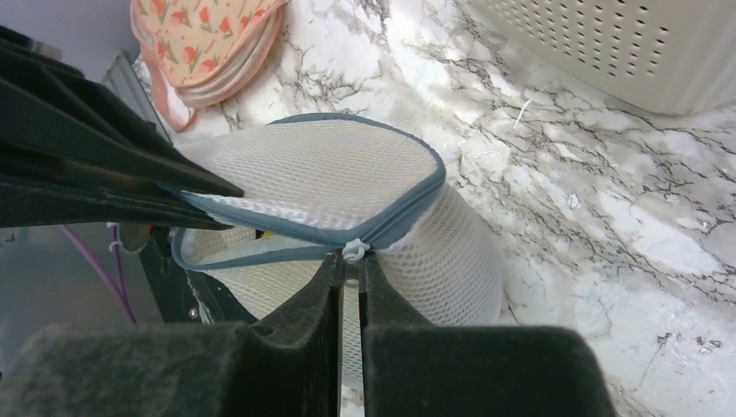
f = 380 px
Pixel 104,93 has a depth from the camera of 14.7 cm.
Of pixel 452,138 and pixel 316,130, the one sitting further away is pixel 452,138.
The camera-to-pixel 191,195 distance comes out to 13.4 cm.
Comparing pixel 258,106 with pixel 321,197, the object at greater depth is pixel 258,106.
